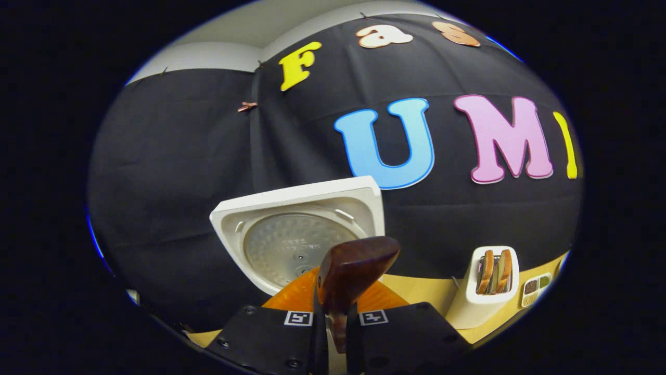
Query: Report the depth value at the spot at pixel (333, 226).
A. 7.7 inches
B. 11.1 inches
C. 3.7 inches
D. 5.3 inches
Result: A.
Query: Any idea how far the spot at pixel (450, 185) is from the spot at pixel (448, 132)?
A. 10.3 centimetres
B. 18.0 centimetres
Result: B.
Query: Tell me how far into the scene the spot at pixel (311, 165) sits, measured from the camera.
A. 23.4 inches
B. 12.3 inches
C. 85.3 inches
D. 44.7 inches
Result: A.
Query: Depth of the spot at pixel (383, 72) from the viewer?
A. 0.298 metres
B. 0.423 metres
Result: B.
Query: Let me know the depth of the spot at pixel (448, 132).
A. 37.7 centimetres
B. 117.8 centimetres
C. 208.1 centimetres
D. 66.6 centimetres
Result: A.
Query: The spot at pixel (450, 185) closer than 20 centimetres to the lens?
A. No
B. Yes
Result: A.
